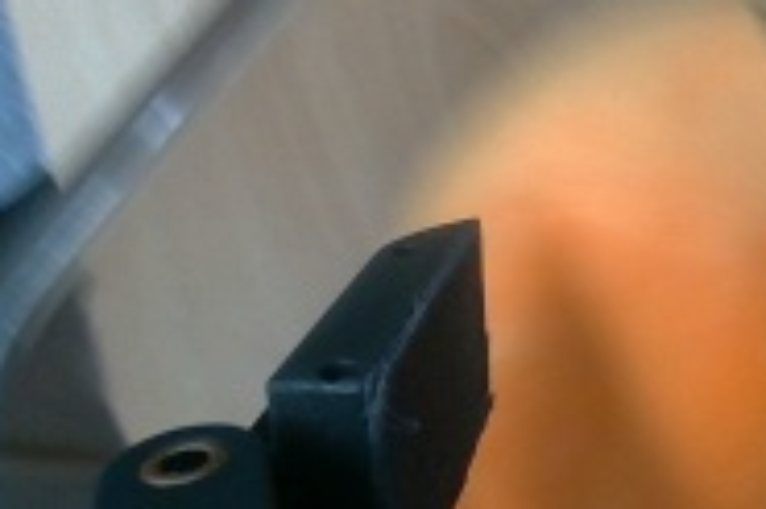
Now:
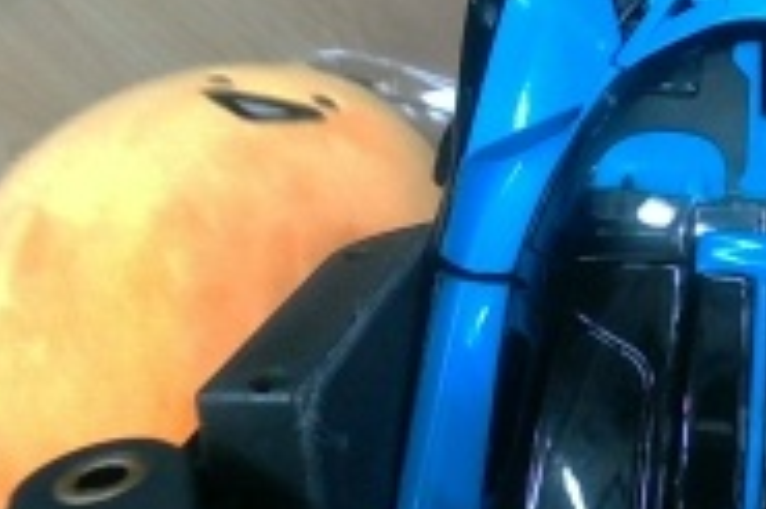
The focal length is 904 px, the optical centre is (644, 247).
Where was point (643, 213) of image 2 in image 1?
out of view
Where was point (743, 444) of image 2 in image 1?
out of view
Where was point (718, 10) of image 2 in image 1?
out of view
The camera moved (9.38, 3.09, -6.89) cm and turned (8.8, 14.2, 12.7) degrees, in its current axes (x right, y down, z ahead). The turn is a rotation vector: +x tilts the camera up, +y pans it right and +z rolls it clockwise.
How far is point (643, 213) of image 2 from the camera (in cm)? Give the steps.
In image 1: out of view, so can't triangulate
Estimated depth ≈ 8.9 cm
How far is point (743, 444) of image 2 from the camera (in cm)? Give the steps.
In image 1: out of view, so can't triangulate
Estimated depth ≈ 8.0 cm
